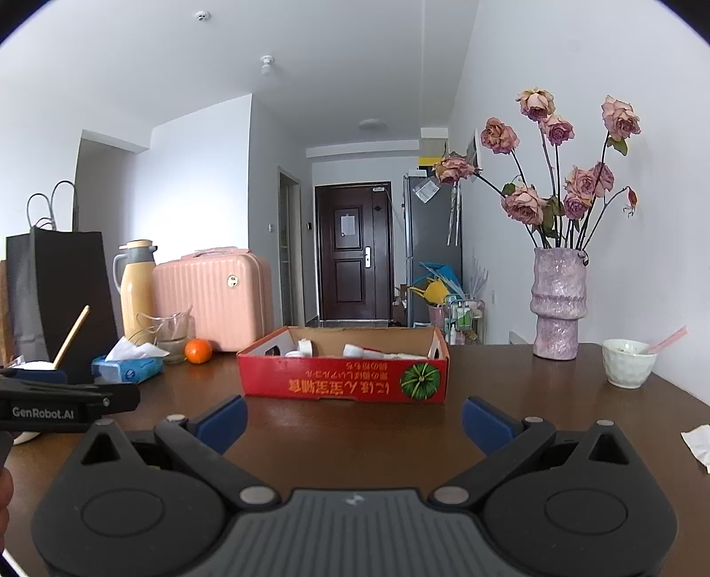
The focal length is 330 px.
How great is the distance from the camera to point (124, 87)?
187.0cm

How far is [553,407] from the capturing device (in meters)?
0.415

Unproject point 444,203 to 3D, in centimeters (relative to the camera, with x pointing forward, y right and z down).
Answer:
(301.0, 86.3, -115.1)

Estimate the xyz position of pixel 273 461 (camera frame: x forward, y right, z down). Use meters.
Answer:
(0.332, -0.091, 0.155)

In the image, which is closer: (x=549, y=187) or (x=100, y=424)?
(x=100, y=424)

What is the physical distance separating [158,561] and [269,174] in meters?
3.749

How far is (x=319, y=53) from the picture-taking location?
203.8cm

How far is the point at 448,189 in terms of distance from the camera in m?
2.973

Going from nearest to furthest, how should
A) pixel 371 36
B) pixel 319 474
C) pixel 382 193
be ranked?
pixel 319 474
pixel 371 36
pixel 382 193

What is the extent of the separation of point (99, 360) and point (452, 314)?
6.578ft

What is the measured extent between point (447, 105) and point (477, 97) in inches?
47.25

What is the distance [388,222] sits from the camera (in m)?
4.794

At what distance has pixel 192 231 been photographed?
293.7 cm

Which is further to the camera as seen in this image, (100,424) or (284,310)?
(284,310)

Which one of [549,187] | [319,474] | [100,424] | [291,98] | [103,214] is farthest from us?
[103,214]

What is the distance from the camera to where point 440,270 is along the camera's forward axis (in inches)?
108.20

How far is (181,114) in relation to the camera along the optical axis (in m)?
2.727

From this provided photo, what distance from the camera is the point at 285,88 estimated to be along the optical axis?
2.597 m

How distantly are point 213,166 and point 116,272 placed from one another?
8.295 ft

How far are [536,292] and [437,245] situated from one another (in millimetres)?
2601

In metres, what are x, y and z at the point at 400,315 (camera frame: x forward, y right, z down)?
(4.555, 0.620, -0.069)

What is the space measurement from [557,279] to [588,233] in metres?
0.333
